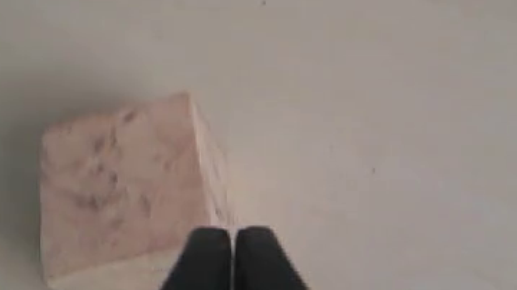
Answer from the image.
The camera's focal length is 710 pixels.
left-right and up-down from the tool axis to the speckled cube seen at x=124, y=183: left 0.04 metres, down 0.08 metres
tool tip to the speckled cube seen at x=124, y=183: 0.20 metres
